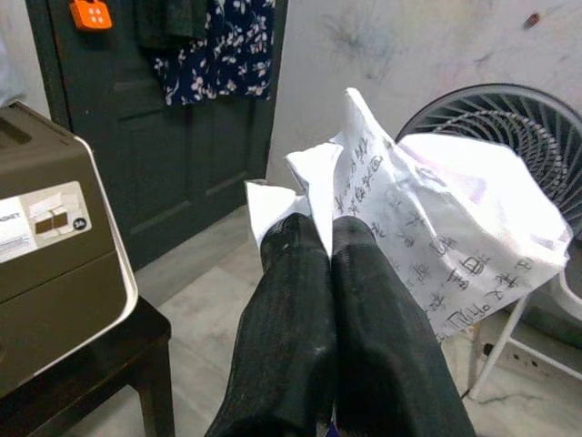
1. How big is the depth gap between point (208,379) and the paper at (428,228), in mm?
Roughly 797 millimeters.
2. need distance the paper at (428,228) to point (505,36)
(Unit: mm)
Roughly 1133 millimeters.
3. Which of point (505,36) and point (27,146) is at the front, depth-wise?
Point (27,146).
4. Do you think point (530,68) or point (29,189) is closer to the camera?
Point (29,189).
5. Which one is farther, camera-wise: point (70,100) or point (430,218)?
Point (70,100).
